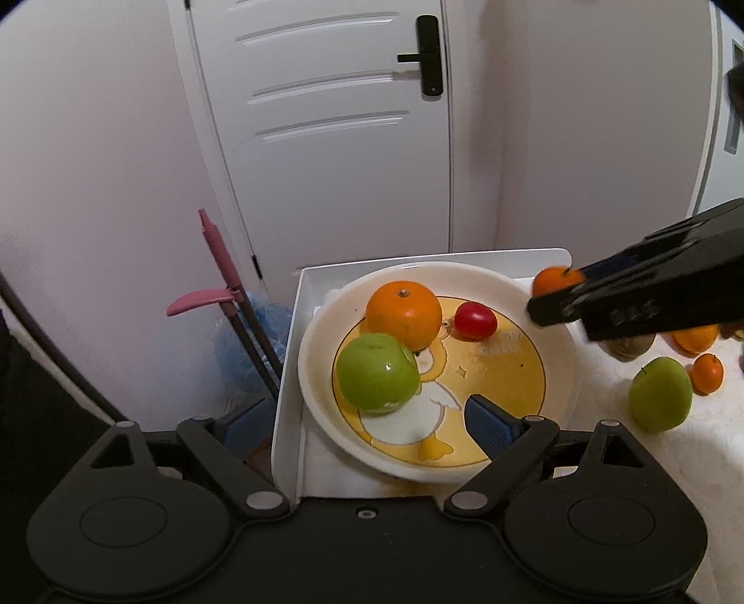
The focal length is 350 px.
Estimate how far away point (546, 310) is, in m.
0.16
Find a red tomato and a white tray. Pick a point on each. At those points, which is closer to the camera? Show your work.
Red tomato: at (476, 321), depth ≈ 26.3 cm
White tray: at (308, 466), depth ≈ 20.8 cm
Comparison: 20.8 < 26.3
Closer: white tray
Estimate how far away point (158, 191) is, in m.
0.75
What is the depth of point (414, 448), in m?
0.21
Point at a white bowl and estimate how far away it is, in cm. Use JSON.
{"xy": [450, 279], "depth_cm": 30.8}
